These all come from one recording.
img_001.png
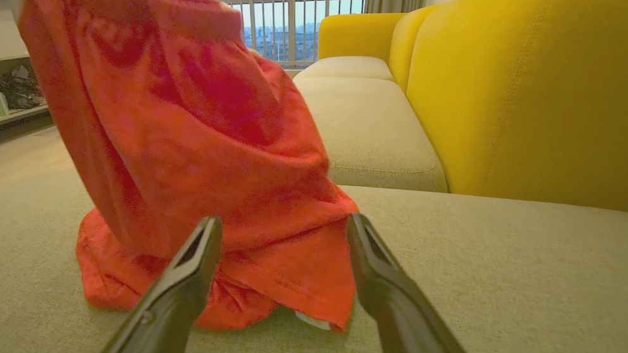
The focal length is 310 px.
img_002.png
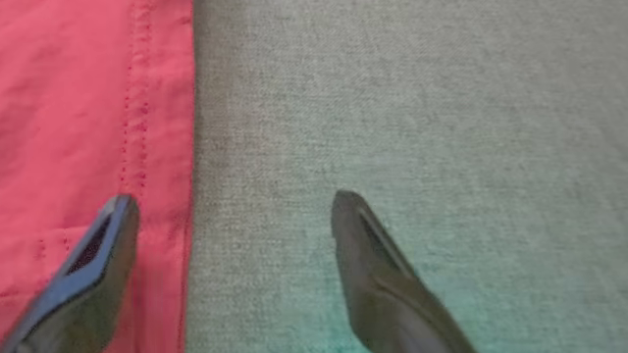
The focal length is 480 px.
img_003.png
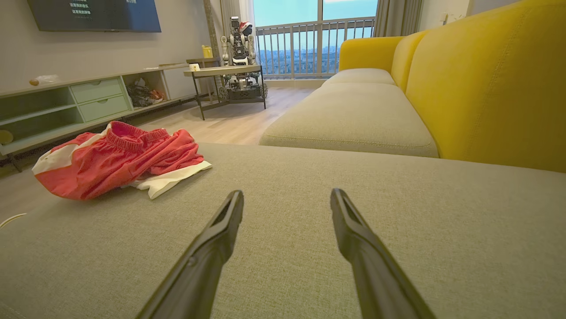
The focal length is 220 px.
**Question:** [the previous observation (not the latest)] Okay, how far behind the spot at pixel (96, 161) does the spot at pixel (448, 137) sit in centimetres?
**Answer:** 2.1 cm.

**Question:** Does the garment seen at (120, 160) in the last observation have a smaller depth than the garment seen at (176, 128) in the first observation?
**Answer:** No.

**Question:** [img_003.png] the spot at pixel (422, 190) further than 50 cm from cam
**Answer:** No.

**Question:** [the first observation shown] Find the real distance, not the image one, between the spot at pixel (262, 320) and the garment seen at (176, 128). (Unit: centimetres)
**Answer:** 15.5 cm.

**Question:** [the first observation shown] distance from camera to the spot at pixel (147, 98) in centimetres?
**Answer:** 19.0 cm.

